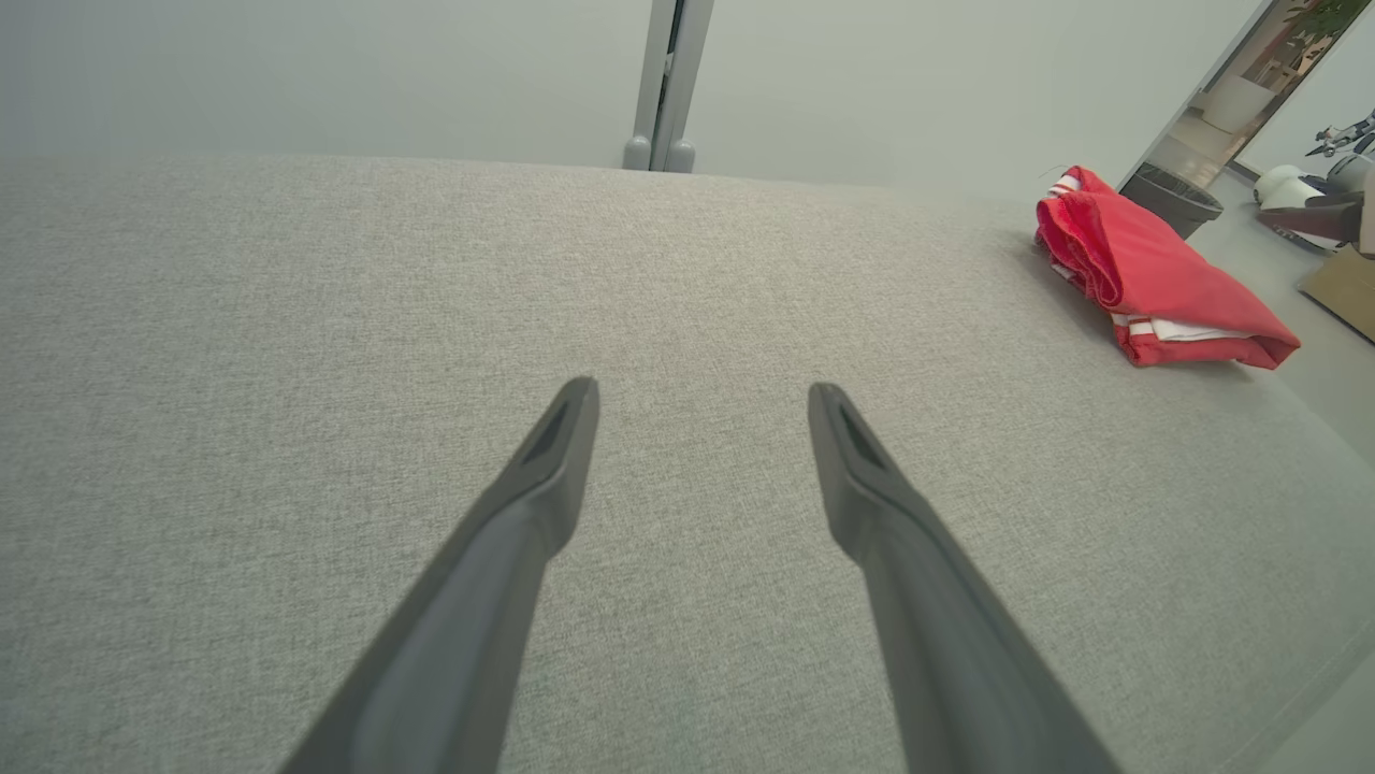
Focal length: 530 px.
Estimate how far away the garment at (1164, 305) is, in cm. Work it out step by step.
Real span ≈ 20.0 cm
Edges: (1037, 203), (1235, 362)
Span in pixels = √((1235 − 1037)² + (362 − 203)²) = 254 px
Depth = focal length × real span ÷ span in pixels = 530 × 20.0 ÷ 254 = 41.7 cm
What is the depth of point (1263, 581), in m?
0.289
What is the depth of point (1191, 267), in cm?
41.6
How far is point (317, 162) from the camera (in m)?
0.340
